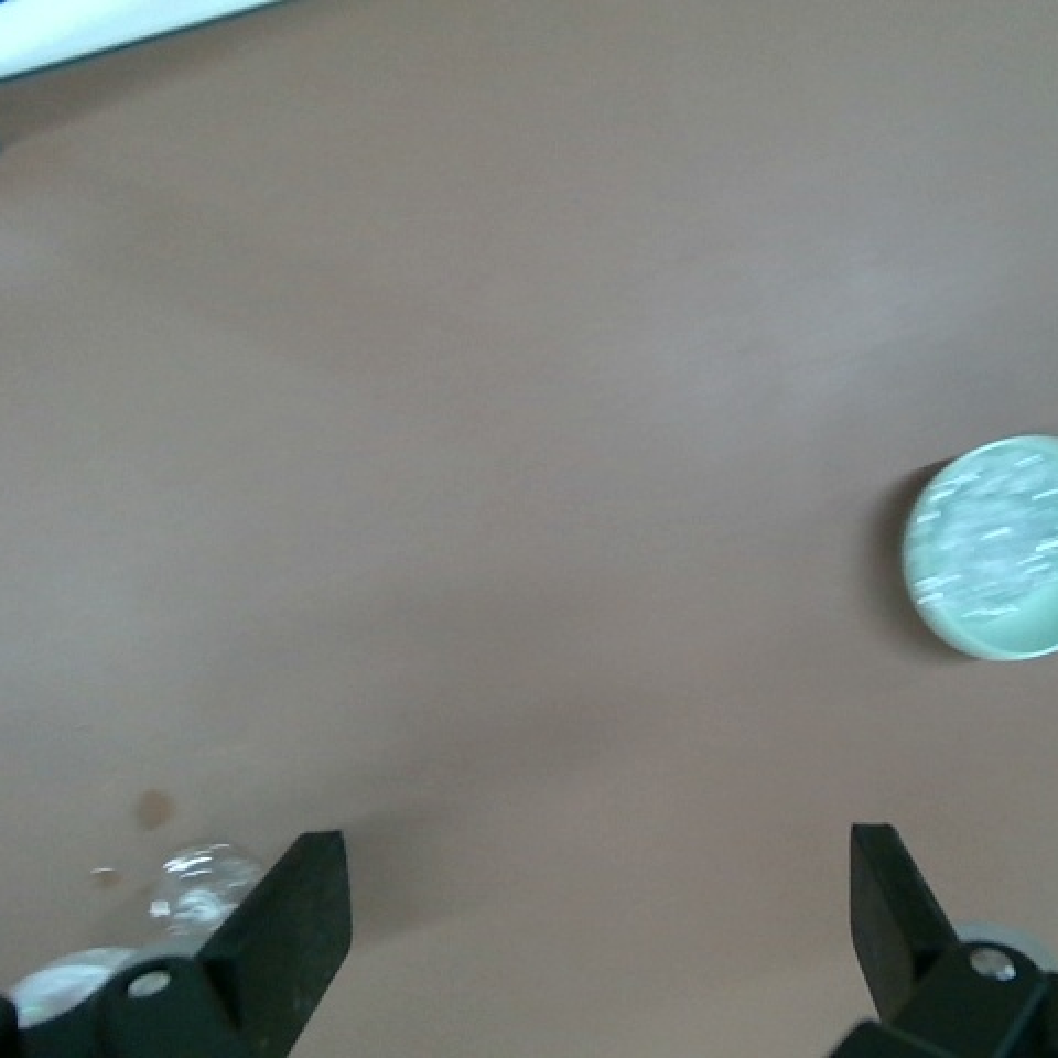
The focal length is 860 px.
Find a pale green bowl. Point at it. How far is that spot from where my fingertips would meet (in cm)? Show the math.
Where the fingertips would meet: pixel (601, 843), depth: about 16.4 cm
Pale green bowl: pixel (1017, 563), depth: about 54.3 cm
Forward = object depth - fingertip depth = 54.3 - 16.4 = 37.9 cm
Right of the fingertips: about 24.1 cm
Down from the fingertips: about -4.0 cm
Distance = sqrt(forward^2 + right^2 + down^2) = sqrt(37.9^2 + 24.1^2 + (-4.0)^2) = 45.1 cm
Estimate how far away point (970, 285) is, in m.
0.552
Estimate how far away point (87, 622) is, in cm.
53.6
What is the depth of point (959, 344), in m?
0.555
